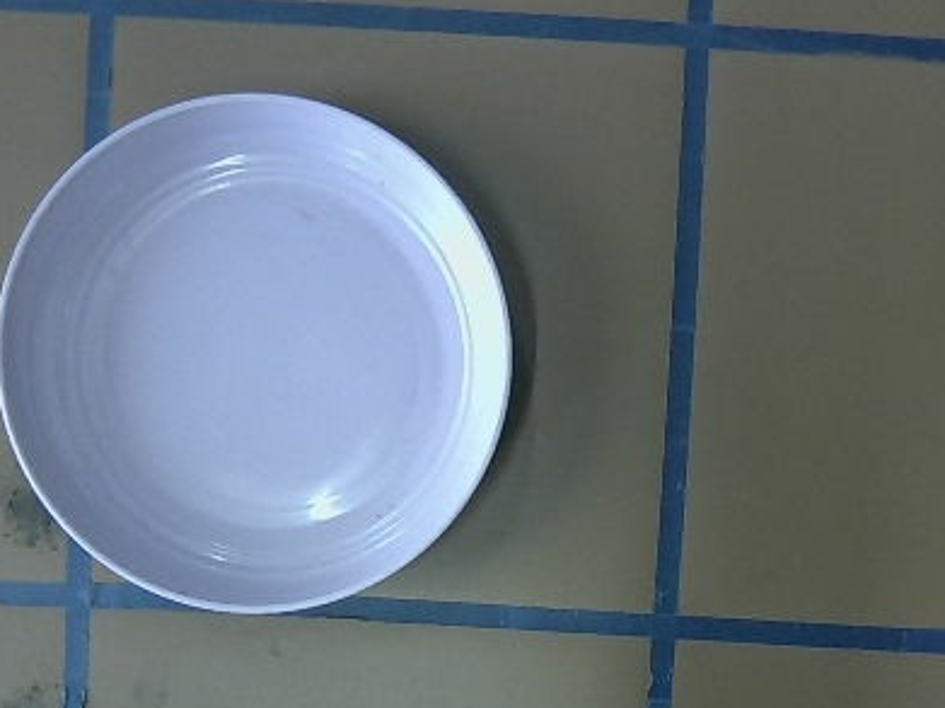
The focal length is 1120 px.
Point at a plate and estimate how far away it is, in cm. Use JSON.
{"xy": [257, 351], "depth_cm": 44.8}
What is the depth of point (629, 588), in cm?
45.4
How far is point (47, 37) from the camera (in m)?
0.447
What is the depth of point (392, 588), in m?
0.454
